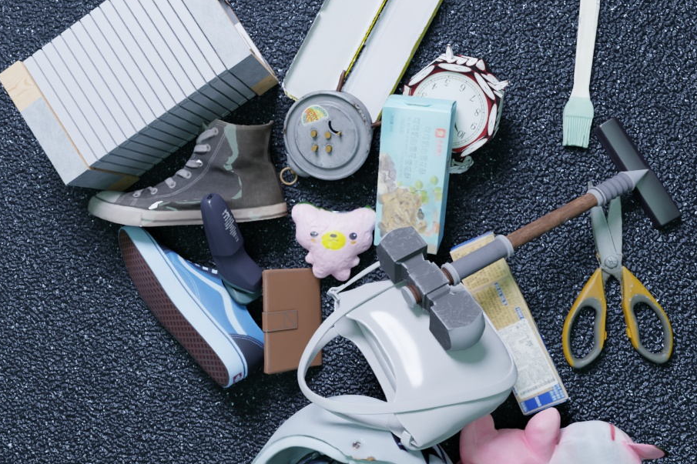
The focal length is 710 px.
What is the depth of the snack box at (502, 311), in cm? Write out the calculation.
Edges: (469, 239), (547, 408)
Physical span across the view ≈ 21.4 cm
Span in the image = sqrt((547 - 469)^2 + (408 - 239)^2) = 186 px
Distance = focal length * physical span / span in the image = 710 * 21.4 / 186 = 81.7 cm
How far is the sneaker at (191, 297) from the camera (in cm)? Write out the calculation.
Edges: (124, 226), (250, 373)
Physical span across the view ≈ 23.7 cm
Span in the image = sqrt((250 - 124)^2 + (373 - 226)^2) = 194 px
Distance = focal length * physical span / span in the image = 710 * 23.7 / 194 = 86.7 cm
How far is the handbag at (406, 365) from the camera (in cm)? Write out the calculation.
Edges: (319, 327), (499, 405)
Physical span across the view ≈ 20.9 cm
Span in the image = sqrt((499 - 319)^2 + (405 - 327)^2) = 196 px
Distance = focal length * physical span / span in the image = 710 * 20.9 / 196 = 75.7 cm
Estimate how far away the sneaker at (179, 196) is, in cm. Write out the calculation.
Edges: (88, 205), (282, 194)
Physical span across the view ≈ 23.1 cm
Span in the image = sqrt((282 - 88)^2 + (205 - 194)^2) = 194 px
Distance = focal length * physical span / span in the image = 710 * 23.1 / 194 = 84.5 cm
